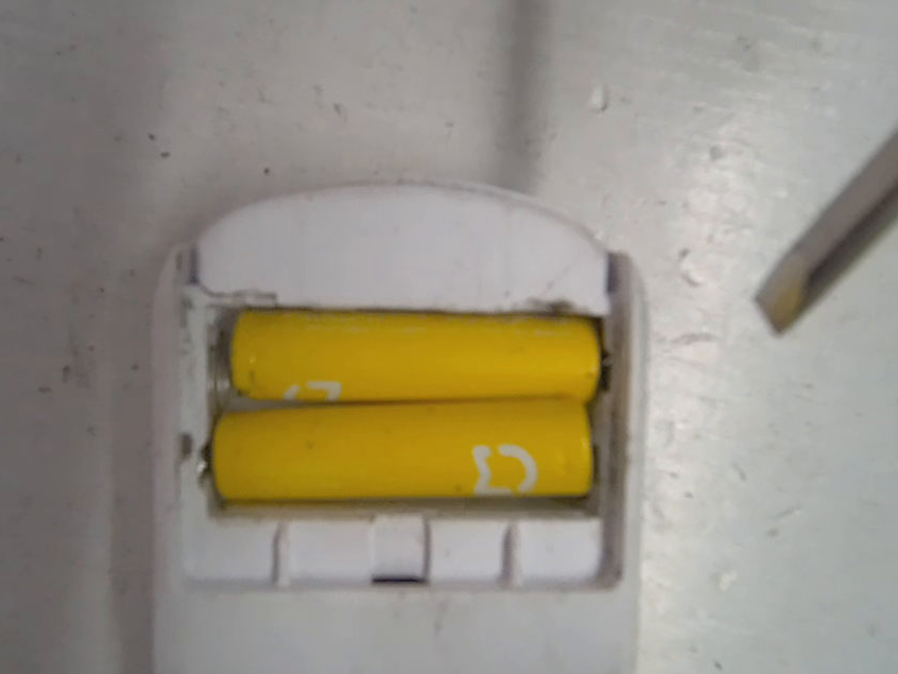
Input: What is the true length of the yellow battery near (365, 449), not its size in pixels? Use centimetres. Leave out the unit.
Output: 4.2
